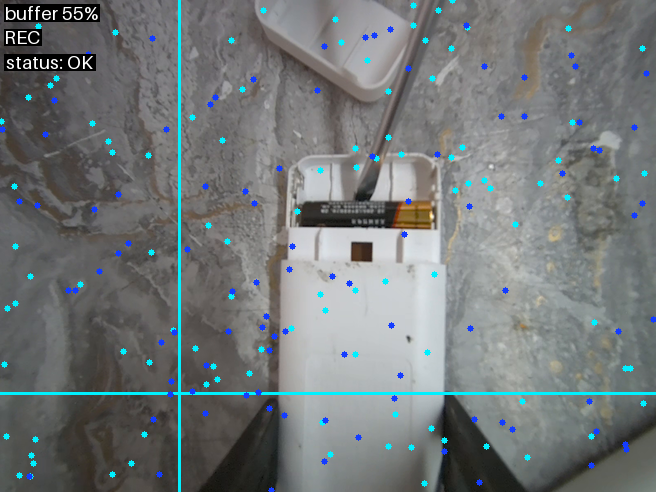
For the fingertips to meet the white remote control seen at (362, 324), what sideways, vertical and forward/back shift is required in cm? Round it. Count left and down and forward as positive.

(0, -3, 0)

